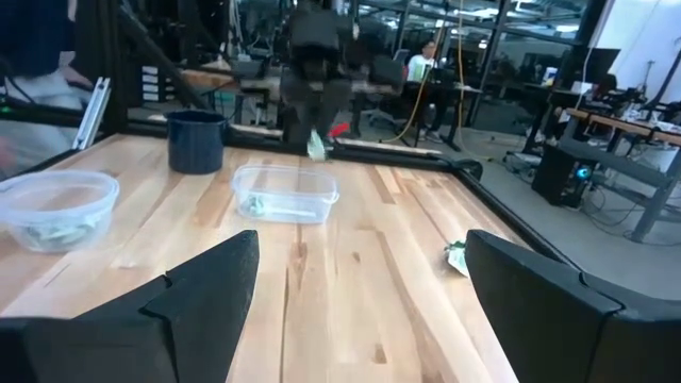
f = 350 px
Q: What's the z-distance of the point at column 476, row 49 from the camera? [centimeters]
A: 371.7 centimeters
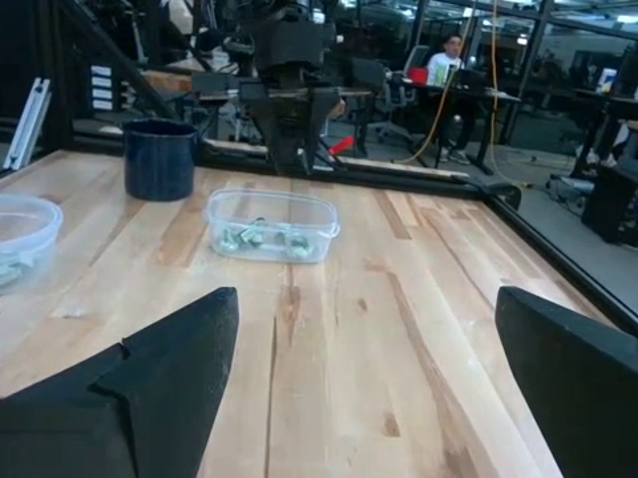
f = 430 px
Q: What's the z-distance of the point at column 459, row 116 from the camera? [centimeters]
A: 345.7 centimeters
